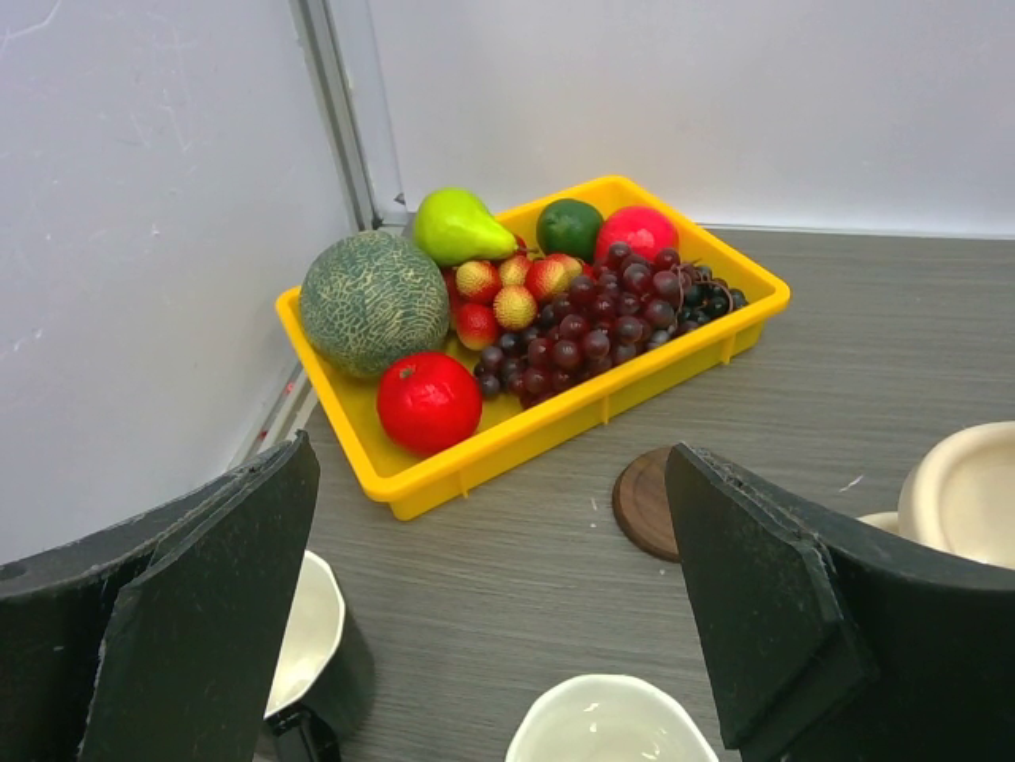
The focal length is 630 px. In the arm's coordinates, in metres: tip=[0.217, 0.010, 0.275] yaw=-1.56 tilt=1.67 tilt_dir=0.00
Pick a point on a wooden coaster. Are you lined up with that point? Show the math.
Wooden coaster: pixel (639, 500)
Going straight down, the gripper lands: below the picture
Offset right in the picture ≈ 0.081 m
Offset up in the picture ≈ 0.154 m
Picture right, in the arm's axes = (cos(yaw), sin(yaw)) = (cos(-1.56), sin(-1.56)) = (0.011, -1.000)
Picture up, in the arm's axes = (-sin(yaw), cos(yaw)) = (1.000, 0.011)
Move = offset right * picture right + offset up * picture up = 0.081 * (0.011, -1.000) + 0.154 * (1.000, 0.011) = (0.155, -0.079) m
Target = tip + move = (0.217, 0.010) + (0.155, -0.079) = (0.372, -0.069) m
Distance to move = sqrt(0.155^2 + (-0.079)^2) = 0.174 m
Lined up (within 0.02 m)? 0.174 >= 0.02, so no
